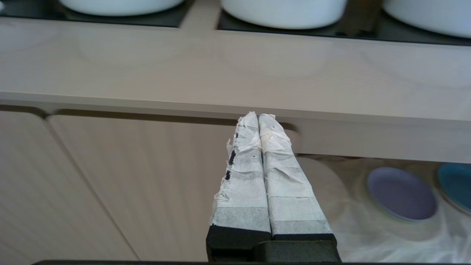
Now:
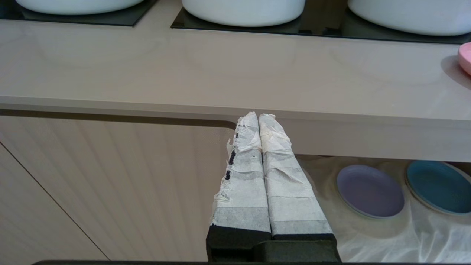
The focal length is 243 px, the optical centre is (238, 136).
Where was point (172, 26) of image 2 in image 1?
[217, 27]
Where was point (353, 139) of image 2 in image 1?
[407, 140]
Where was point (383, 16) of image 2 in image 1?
[422, 19]
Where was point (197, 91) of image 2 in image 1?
[257, 91]
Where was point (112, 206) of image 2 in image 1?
[153, 204]
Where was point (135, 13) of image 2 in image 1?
[176, 15]
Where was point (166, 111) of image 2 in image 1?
[229, 110]
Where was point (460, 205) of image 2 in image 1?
out of view
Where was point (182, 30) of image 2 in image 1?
[222, 32]
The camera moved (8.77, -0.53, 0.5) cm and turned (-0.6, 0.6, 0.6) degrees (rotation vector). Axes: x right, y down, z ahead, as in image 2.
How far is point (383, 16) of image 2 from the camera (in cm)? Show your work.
Same point in image 1: (422, 19)
Lens distortion: small
Without the rotation = (422, 19) rotated by (0.6, -0.6, -0.6) degrees = (418, 15)
Parallax in x = 418 - 383 = 35 px
Pixels from centre = 418 - 238 = 180 px
Depth = (focal length × move right - pixels from centre × move ahead) / parallax = (243 × 8.77 - 180 × 0.5) / 35 = (2131.11 - 90) / 35 = 2041.11 / 35 = 58.3 cm
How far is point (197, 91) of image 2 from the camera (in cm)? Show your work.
Same point in image 1: (257, 91)
Lens distortion: small
Without the rotation = (257, 91) rotated by (0.6, -0.6, -0.6) degrees = (254, 88)
Parallax in x = 254 - 197 = 57 px
Pixels from centre = 254 - 238 = 16 px
Depth = (focal length × move right - pixels from centre × move ahead) / parallax = (243 × 8.77 - 16 × 0.5) / 57 = (2131.11 - 8) / 57 = 2123.11 / 57 = 37.2 cm
